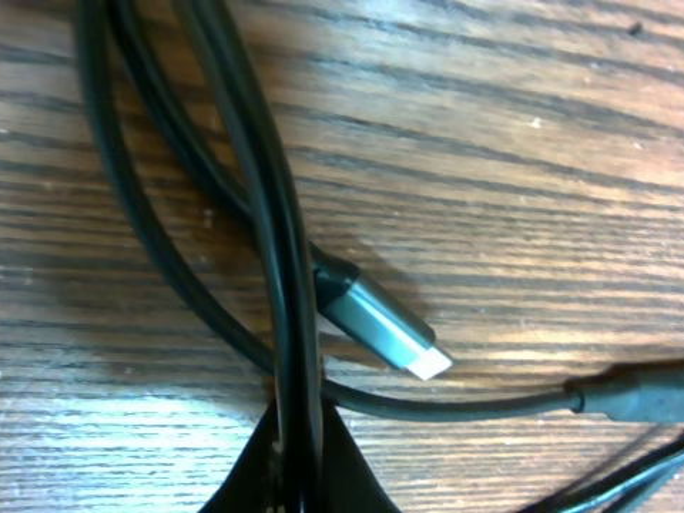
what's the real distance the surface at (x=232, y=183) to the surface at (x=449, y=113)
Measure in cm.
Straight line: 3.8 cm.
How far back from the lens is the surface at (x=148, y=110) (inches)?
About 2.6 in from the camera.
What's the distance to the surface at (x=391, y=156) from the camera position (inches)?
It's about 3.1 in away.
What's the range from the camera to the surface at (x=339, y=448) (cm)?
It's roughly 7.0 cm from the lens.
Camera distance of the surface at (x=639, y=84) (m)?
It's roughly 0.086 m from the lens.
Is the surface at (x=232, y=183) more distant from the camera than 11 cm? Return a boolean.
false
